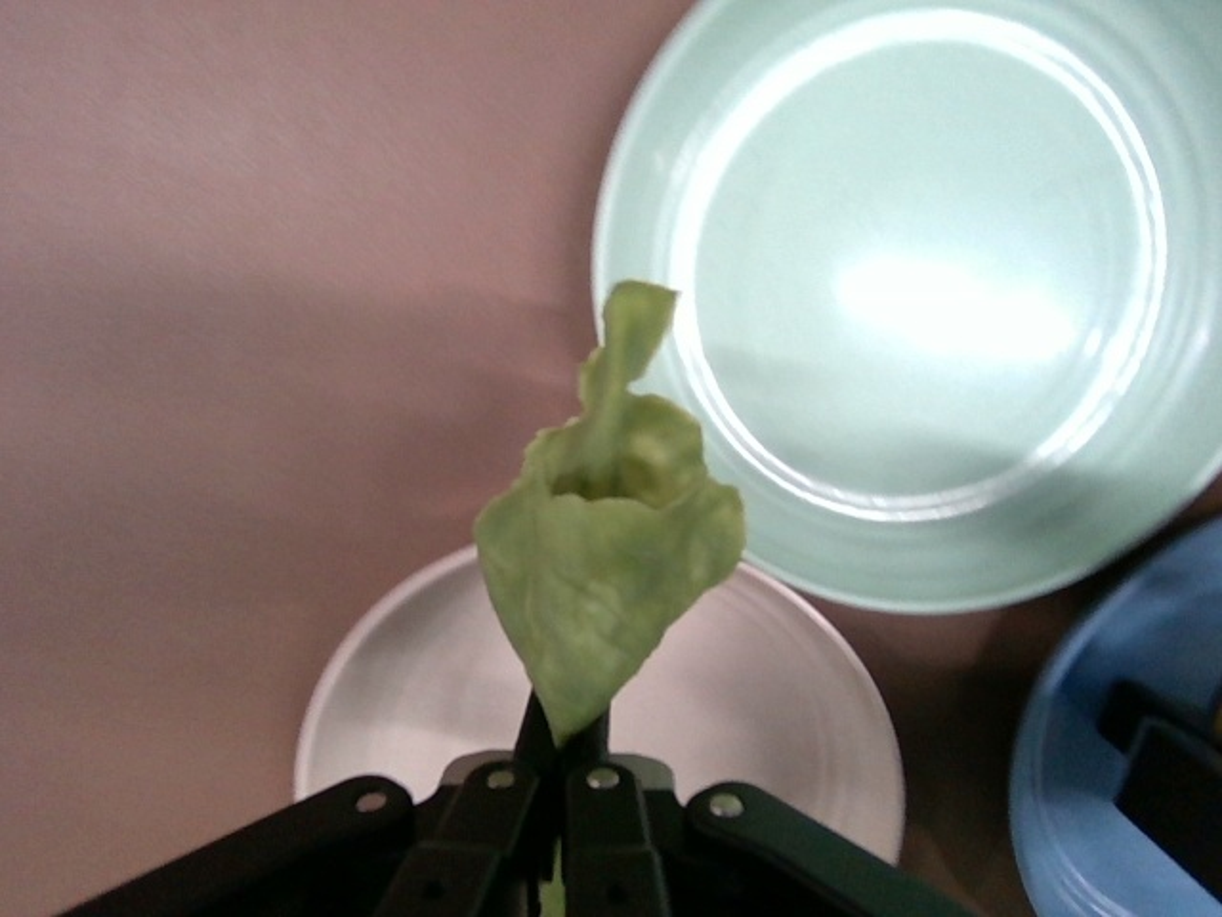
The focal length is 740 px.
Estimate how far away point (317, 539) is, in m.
0.252
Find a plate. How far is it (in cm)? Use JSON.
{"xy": [930, 220], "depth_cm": 22.5}
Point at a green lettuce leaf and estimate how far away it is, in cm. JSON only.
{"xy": [604, 543], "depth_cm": 13.1}
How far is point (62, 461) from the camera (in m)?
0.248
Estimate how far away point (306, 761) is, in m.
0.238
